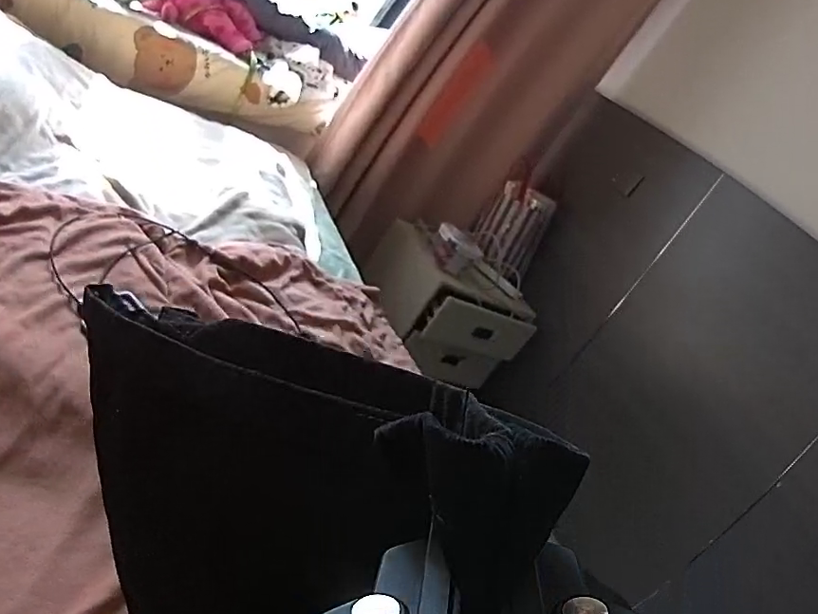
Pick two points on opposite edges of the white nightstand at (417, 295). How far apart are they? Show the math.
Actual span ≈ 52.3 cm
Edges: (369, 261), (507, 360)
Apparent span = √((507 - 369)² + (360 - 261)²) = 170 px
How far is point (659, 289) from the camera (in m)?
1.604
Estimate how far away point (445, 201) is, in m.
1.830
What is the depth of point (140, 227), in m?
0.789
